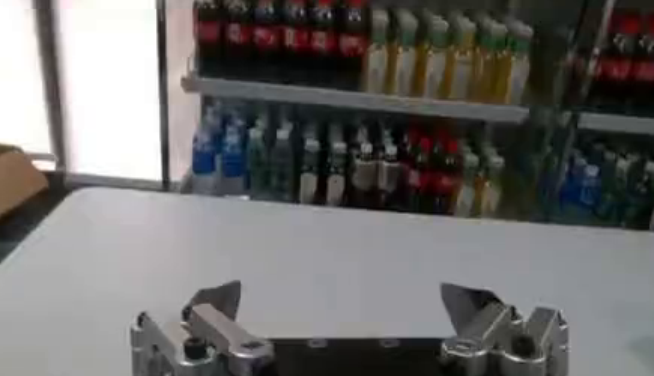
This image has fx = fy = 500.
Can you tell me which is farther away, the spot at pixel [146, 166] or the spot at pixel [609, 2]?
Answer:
spot at pixel [146, 166]
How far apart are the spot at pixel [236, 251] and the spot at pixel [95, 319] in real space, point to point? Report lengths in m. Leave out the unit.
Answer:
0.13
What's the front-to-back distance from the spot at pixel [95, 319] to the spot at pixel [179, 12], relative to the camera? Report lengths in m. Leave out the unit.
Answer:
1.27
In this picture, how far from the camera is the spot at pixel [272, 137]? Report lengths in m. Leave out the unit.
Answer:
1.33
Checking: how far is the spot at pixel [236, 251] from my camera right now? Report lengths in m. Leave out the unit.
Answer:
0.45
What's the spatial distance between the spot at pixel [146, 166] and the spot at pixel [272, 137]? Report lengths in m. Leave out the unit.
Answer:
0.95
